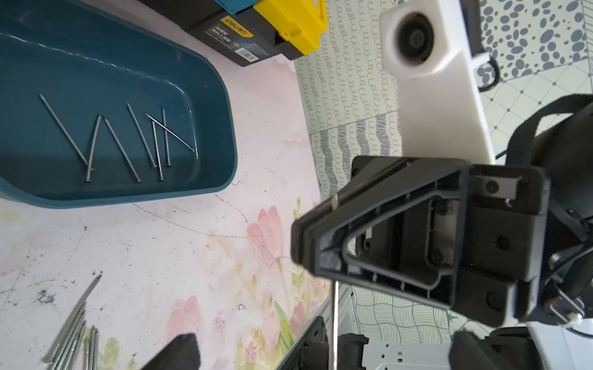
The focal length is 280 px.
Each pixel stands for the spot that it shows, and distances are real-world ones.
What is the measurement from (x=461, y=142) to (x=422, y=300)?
7.9 cm

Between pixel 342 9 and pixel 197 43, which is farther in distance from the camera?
pixel 342 9

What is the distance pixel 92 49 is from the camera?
31.6cm

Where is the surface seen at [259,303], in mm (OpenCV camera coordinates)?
(-63, 193, 500)

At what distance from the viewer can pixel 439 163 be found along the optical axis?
123mm

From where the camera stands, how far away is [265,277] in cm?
52.3

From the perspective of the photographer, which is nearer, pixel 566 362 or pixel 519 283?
pixel 519 283

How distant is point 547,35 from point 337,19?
1.536 feet

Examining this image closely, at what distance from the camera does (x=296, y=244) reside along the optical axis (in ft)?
0.34

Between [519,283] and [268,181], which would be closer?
[519,283]

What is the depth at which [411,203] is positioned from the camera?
4.42 inches

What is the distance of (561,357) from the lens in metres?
0.25

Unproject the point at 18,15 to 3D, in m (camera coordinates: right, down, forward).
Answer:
(-0.224, -0.129, 0.256)

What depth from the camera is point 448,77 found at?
5.20 inches

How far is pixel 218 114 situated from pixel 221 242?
18.0 cm

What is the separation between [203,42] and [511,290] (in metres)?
0.49

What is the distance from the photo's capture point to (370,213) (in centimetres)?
11.0
